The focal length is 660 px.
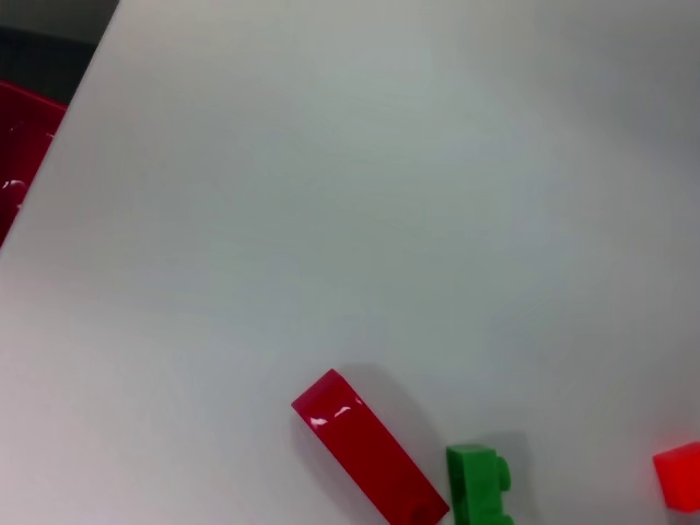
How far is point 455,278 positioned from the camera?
19.5cm

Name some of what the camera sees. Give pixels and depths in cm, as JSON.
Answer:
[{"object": "green block", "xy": [478, 483], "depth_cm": 17.3}, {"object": "small red block", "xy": [678, 476], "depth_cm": 18.8}]

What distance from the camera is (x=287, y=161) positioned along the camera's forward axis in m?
0.194

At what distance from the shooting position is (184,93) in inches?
7.59

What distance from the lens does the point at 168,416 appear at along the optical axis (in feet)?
0.586

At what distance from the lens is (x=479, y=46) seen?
20.7cm

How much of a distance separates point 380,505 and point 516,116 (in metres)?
0.121

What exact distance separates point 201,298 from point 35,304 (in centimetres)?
4.3

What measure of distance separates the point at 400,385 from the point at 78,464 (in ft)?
0.288

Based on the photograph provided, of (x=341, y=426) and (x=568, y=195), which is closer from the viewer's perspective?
(x=341, y=426)

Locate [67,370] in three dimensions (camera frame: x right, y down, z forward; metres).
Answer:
(-0.077, 0.027, 0.177)

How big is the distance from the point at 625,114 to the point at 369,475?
0.135 metres

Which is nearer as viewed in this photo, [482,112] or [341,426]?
[341,426]

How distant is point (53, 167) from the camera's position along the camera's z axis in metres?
0.184

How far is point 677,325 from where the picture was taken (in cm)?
20.1

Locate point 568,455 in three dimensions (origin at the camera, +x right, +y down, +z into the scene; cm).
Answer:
(6.0, 5.4, 19.0)

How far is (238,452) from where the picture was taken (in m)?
0.180
